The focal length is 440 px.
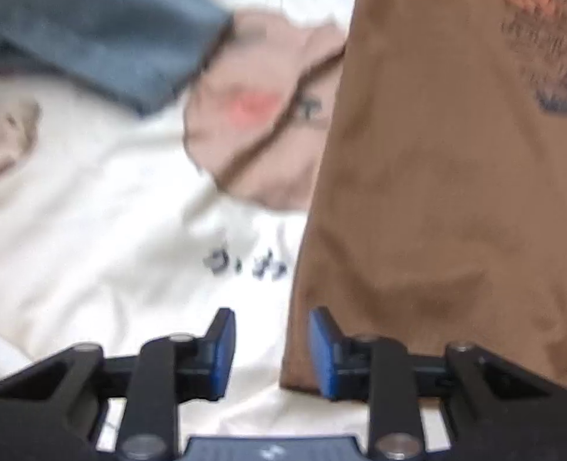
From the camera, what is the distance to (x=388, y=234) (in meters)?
0.250

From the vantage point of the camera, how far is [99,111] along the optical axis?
268 mm

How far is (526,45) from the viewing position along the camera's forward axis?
0.315 meters

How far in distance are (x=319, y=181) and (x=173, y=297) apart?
10.9 cm

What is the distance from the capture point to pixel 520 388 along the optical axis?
3.05 inches

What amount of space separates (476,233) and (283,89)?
0.157 metres

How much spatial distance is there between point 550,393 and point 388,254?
178 millimetres

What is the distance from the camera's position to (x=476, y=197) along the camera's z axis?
260 mm

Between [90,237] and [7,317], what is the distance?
72mm

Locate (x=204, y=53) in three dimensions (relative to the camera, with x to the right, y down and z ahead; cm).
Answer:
(-5.4, -12.1, 28.0)

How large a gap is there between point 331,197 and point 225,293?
8.3 centimetres

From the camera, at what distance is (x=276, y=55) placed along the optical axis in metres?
0.298

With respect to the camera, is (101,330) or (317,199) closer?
(101,330)

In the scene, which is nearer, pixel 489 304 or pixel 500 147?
pixel 489 304

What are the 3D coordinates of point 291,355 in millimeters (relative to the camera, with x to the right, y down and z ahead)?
(4, 65, 221)

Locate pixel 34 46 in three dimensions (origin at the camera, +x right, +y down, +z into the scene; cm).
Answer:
(-16.6, -12.1, 23.7)

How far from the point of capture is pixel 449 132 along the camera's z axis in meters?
0.276

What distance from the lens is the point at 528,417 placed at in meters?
0.062

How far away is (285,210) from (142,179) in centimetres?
8.8

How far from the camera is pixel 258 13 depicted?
31.2 centimetres
